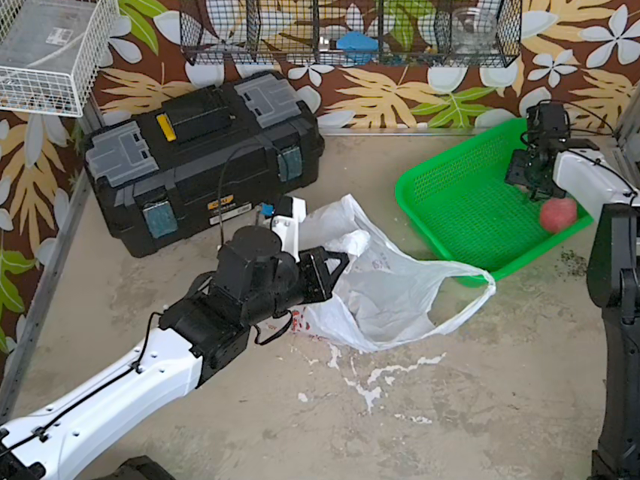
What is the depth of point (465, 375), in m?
0.890
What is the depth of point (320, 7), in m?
1.001
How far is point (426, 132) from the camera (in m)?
1.265
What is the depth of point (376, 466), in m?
0.809
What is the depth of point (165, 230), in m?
0.969
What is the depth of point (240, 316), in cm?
61.0
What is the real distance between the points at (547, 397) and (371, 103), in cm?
67.6
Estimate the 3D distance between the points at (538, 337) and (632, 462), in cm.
28.7
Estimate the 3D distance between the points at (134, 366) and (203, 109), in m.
0.541
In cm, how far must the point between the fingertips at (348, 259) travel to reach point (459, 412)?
31.1
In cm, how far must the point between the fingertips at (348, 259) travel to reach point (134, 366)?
34.4
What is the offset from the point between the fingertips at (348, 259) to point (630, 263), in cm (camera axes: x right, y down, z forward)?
32.3, -1.4, -14.8
